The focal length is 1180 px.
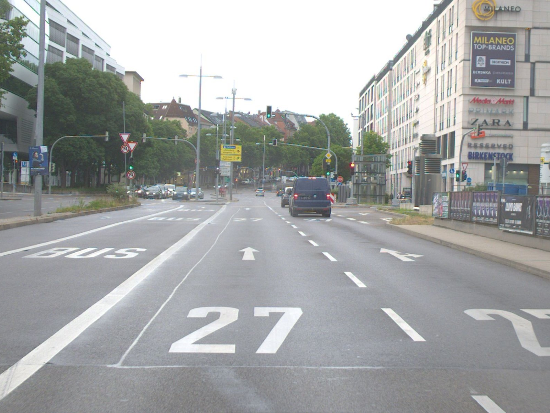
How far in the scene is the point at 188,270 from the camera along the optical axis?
20680mm

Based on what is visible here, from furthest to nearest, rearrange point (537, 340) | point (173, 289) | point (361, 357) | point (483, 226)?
1. point (483, 226)
2. point (173, 289)
3. point (537, 340)
4. point (361, 357)

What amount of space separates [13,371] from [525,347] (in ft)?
16.2

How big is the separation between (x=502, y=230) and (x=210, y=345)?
21.5 metres

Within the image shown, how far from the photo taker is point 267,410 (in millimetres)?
8113

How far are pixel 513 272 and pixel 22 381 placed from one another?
13646 mm

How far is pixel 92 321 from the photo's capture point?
12925mm

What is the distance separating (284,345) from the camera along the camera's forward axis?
11287mm

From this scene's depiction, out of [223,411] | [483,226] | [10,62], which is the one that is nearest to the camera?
[223,411]

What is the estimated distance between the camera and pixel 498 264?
23411 mm

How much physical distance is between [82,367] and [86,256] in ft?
48.2

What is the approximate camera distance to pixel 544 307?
15.3 metres

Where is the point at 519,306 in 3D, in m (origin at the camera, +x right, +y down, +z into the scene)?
(3.19, 1.29, 15.33)

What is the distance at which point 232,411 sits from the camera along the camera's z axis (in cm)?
800

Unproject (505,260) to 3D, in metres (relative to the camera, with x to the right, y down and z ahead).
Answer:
(4.65, 1.08, 23.72)

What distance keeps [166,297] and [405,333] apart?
14.9ft

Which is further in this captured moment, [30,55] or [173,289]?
[30,55]

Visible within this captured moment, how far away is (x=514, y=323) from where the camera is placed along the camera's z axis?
13315 millimetres

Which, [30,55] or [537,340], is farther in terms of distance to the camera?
[30,55]

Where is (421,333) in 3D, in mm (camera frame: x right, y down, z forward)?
(1540, 1319, 12339)

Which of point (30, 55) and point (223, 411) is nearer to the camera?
point (223, 411)

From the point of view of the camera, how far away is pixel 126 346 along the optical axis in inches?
437

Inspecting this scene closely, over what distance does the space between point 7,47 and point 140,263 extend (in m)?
59.0
